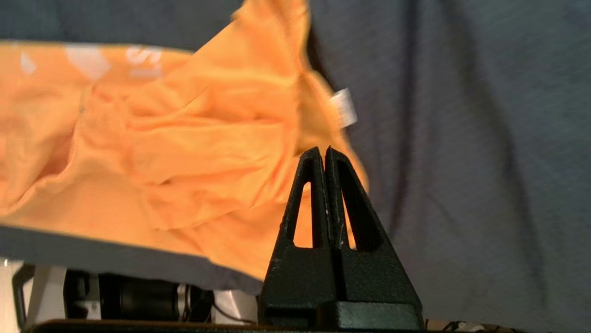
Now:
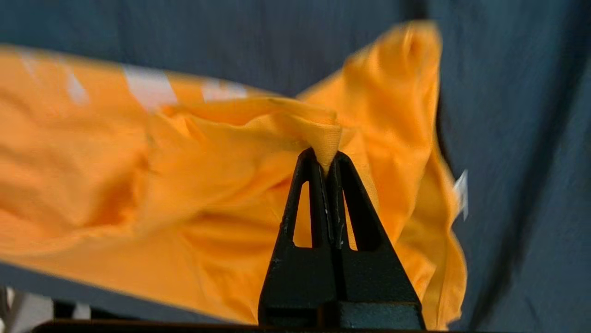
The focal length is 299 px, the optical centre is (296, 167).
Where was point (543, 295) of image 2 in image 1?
[447, 192]
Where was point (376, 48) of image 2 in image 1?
[252, 1]
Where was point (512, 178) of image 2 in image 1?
[389, 90]
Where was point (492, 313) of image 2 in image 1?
[407, 216]
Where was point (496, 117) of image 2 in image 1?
[362, 40]
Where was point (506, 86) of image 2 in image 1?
[364, 14]
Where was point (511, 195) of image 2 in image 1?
[393, 105]
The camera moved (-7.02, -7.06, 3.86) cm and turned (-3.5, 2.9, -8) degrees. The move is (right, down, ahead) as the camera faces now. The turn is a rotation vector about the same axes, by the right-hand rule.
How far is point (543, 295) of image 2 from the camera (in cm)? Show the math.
Same point in image 1: (447, 192)
Lens distortion: small
With the camera's turn undone = (447, 192) rotated by (3.5, -2.9, 8) degrees = (424, 192)
Shift in x = 424 − 543 = -119 px
Pixels from centre = 424 − 296 = 128 px
Depth = (focal length × move right − pixels from centre × move ahead) ÷ shift = (299 × (-7.02) − 128 × 3.86) ÷ (-119) = (-2098.98 − 494.08) ÷ (-119) = -2593.06 ÷ (-119) = 21.8 cm
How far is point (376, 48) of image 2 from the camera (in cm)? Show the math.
Same point in image 1: (252, 1)
Lens distortion: small
With the camera's turn undone = (252, 1) rotated by (3.5, -2.9, 8) degrees = (260, -31)
Shift in x = 260 − 376 = -116 px
Pixels from centre = 260 − 296 = -36 px
Depth = (focal length × move right − pixels from centre × move ahead) ÷ shift = (299 × (-7.02) − (-36) × 3.86) ÷ (-116) = (-2098.98 − (-138.96)) ÷ (-116) = -1960.02 ÷ (-116) = 16.9 cm
